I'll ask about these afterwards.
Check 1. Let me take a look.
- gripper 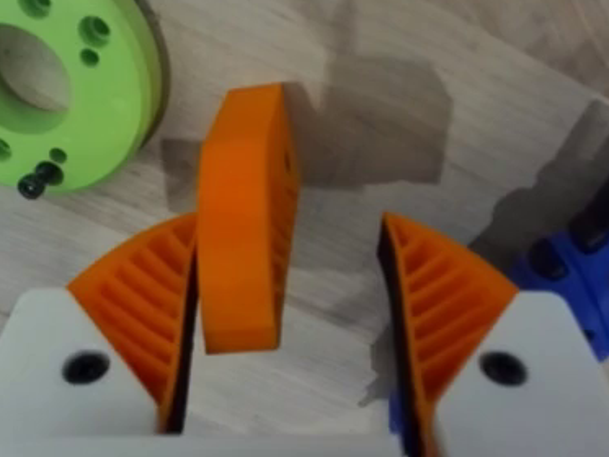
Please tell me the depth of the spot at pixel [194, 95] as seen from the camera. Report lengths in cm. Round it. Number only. 21
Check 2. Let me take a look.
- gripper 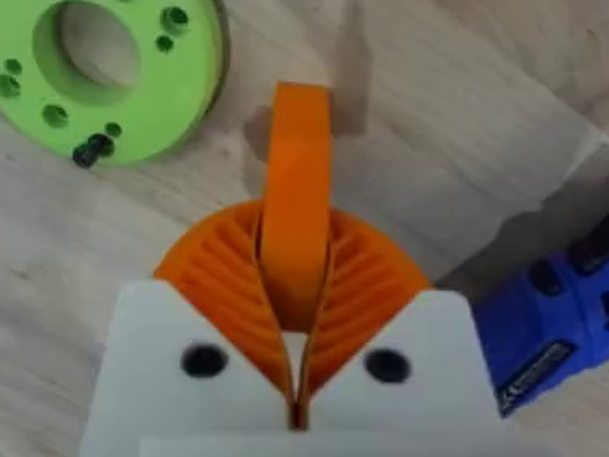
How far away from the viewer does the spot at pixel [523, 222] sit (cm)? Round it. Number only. 25
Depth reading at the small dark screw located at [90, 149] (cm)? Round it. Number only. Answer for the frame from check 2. 21
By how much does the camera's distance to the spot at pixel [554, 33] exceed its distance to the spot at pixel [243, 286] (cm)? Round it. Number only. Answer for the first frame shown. 3
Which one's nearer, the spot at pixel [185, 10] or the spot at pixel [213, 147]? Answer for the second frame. spot at pixel [185, 10]
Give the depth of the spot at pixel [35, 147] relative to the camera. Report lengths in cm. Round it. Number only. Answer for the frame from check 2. 24
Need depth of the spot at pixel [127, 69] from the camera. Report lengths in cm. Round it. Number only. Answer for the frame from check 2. 22
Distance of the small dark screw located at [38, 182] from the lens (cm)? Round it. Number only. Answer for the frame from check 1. 20
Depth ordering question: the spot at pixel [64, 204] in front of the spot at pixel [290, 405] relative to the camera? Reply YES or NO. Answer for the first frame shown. YES.
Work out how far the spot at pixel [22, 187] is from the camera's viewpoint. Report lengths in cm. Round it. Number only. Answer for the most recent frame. 26
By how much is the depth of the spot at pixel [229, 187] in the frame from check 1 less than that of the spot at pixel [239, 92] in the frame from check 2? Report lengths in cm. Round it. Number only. 5
